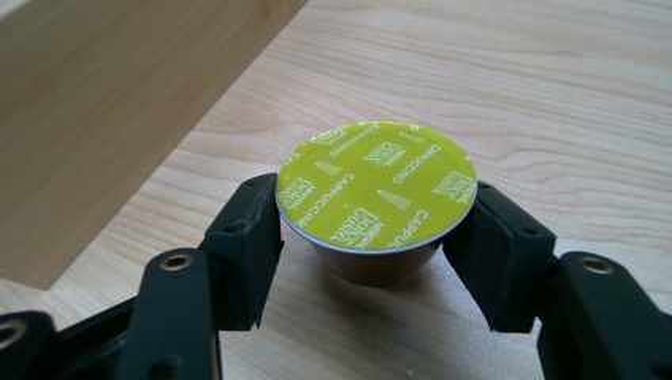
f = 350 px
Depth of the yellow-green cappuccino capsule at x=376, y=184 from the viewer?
78 millimetres

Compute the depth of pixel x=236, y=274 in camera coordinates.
67 millimetres

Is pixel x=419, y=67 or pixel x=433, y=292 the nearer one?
pixel x=433, y=292

